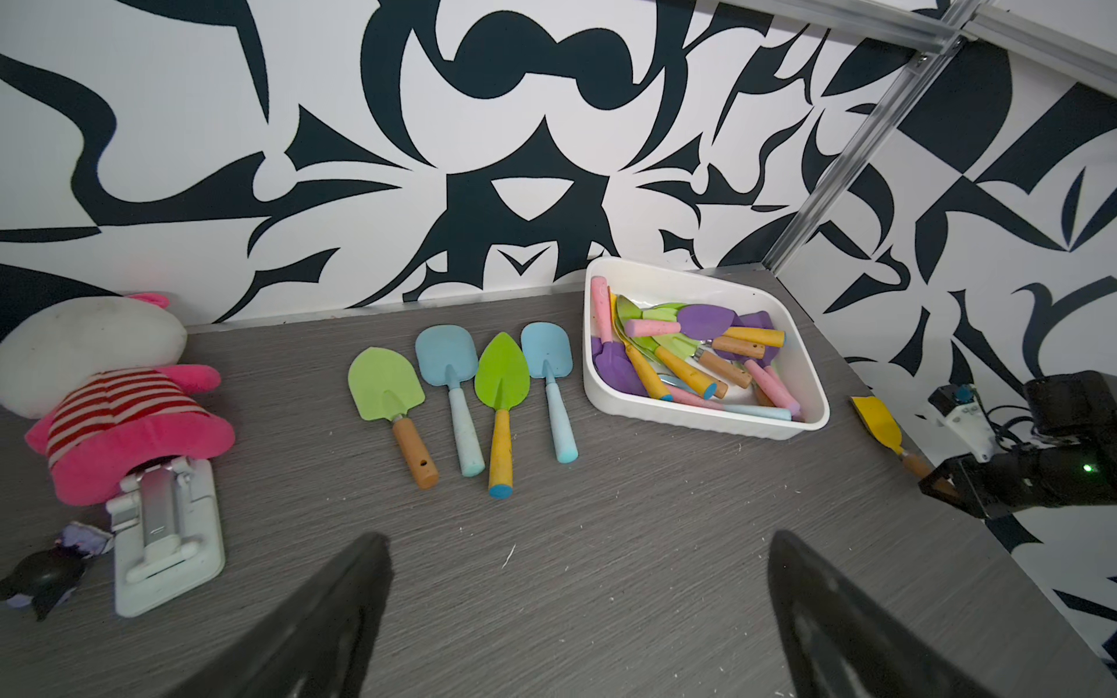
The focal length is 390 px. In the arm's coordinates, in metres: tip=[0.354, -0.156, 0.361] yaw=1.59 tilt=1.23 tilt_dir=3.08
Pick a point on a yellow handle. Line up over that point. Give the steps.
Yellow handle: pixel (502, 430)
Where the gripper would land: (479, 679)
Offset right in the picture ≈ -0.008 m, ignoring height (the point only appears right of the landing spot because of the viewpoint)
Offset up in the picture ≈ 0.212 m
Picture right, in the arm's axes = (cos(yaw), sin(yaw)) = (cos(1.59), sin(1.59)) = (-0.019, 1.000)
Picture up, in the arm's axes = (-sin(yaw), cos(yaw)) = (-1.000, -0.019)
Move = offset right × picture right + offset up × picture up = -0.008 × (-0.019, 1.000) + 0.212 × (-1.000, -0.019) = (-0.212, -0.012) m
New position = tip + move = (0.354, -0.156) + (-0.212, -0.012) = (0.142, -0.168) m
Distance to move = √((-0.212)² + (-0.012)²) = 0.212 m
Lined up before the move (within 0.02 m)? 0.212 ≥ 0.02, so no
